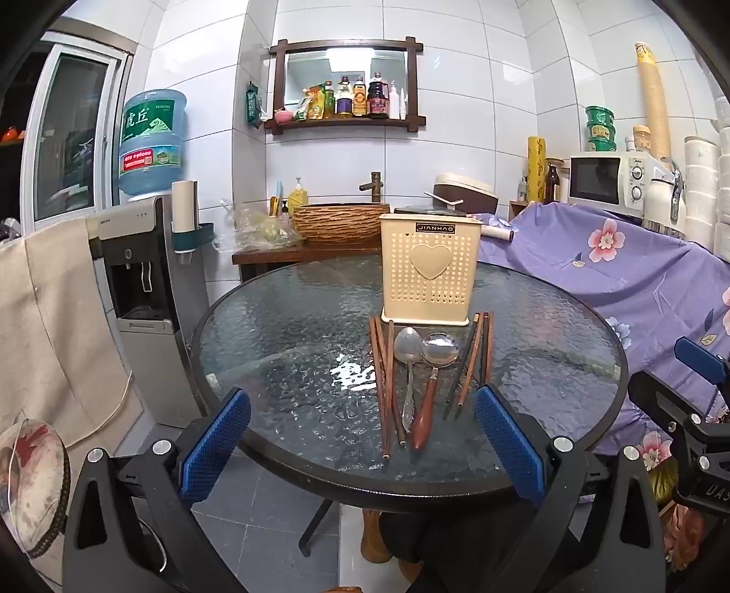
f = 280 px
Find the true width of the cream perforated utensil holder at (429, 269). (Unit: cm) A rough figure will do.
13 centimetres.
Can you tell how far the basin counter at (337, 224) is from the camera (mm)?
941 millimetres.
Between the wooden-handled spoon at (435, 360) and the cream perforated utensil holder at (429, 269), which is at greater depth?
The cream perforated utensil holder.
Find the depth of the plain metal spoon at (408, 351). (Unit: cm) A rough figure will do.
32 centimetres.
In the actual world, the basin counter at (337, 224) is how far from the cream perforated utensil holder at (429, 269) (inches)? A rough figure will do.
25 inches.
